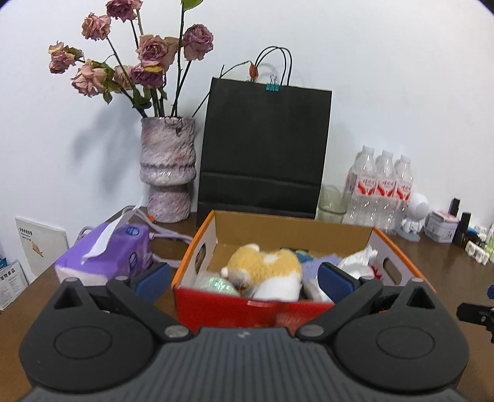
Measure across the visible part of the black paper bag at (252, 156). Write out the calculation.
Physical size ≈ 25.1 cm
Edge pixels: (202, 151), (324, 165)
Size in pixels = √((324 - 202)² + (165 - 151)²) = 123 px
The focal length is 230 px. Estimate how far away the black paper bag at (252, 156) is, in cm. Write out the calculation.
Distance from the camera = focal length · physical size / size in pixels = 230 · 25.1 / 123 = 46.9 cm
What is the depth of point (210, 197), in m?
0.48
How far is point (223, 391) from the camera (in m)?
0.04
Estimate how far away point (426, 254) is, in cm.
46.1
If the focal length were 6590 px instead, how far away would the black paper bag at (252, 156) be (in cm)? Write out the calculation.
Distance from the camera = focal length · physical size / size in pixels = 6590 · 25.1 / 123 = 1344.8 cm
